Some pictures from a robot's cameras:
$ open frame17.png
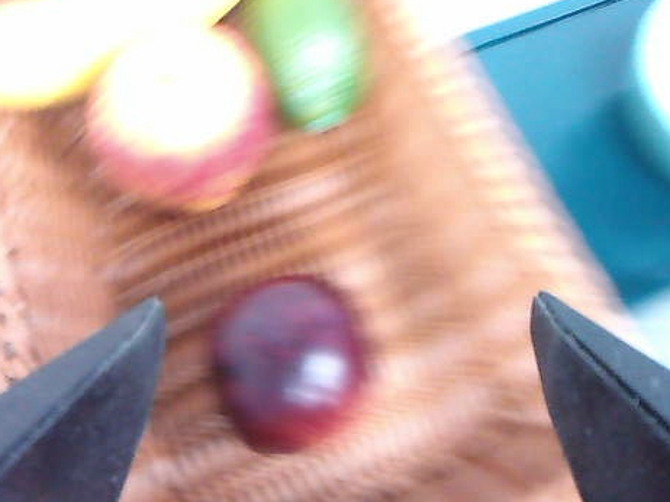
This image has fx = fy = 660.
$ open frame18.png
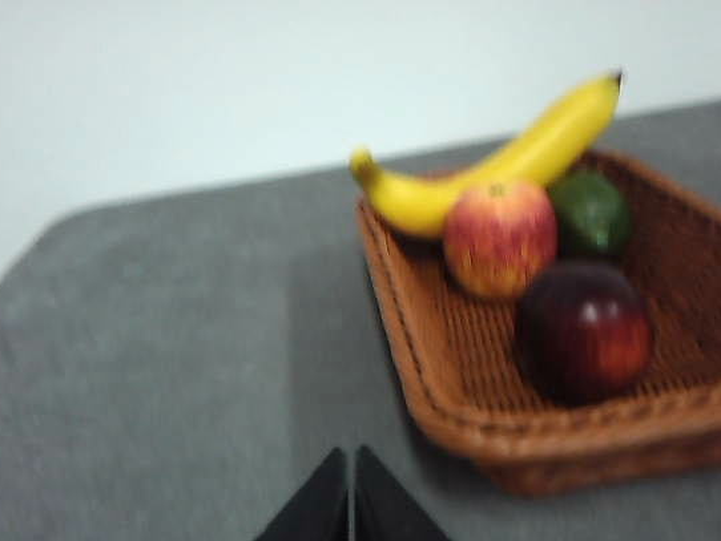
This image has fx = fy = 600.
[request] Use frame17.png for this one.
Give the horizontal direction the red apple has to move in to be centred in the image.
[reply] right
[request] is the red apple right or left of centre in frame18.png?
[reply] right
